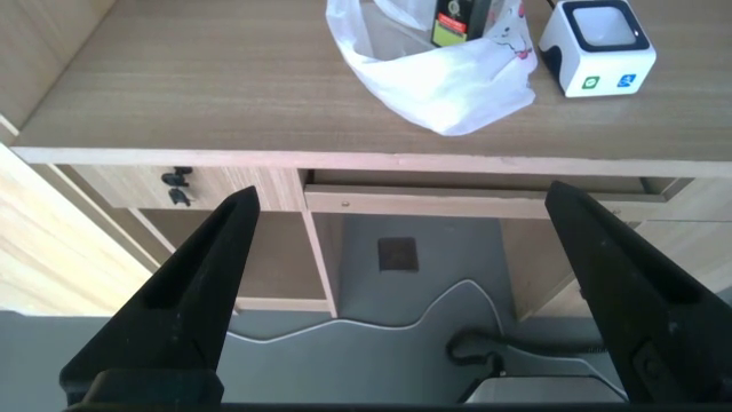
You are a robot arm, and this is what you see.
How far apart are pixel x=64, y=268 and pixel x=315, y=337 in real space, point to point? 57.4 centimetres.
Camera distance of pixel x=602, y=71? 44.3 centimetres.
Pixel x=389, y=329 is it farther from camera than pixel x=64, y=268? Yes.
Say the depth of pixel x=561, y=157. 42.0 centimetres.
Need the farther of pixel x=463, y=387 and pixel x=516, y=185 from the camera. Pixel x=463, y=387.
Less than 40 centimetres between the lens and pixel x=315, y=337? No.
